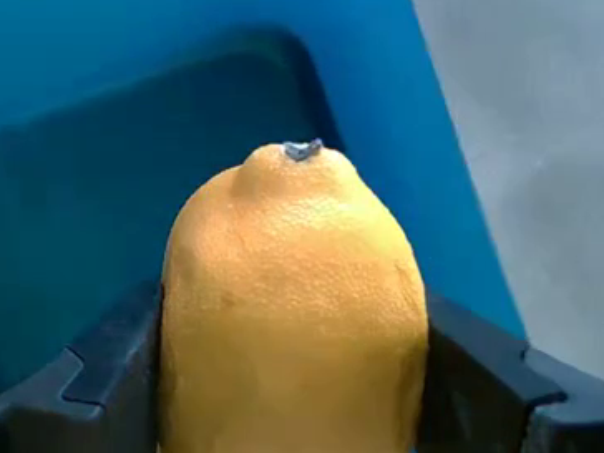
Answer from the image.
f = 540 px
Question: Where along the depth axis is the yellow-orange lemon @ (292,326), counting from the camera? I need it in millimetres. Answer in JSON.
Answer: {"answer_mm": 75}

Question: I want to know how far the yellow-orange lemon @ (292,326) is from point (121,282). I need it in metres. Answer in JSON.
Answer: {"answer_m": 0.101}

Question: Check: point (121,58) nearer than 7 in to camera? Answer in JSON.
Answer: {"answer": true}

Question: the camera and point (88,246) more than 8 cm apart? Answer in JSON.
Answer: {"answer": true}

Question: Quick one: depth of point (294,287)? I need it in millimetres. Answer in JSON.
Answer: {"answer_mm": 76}

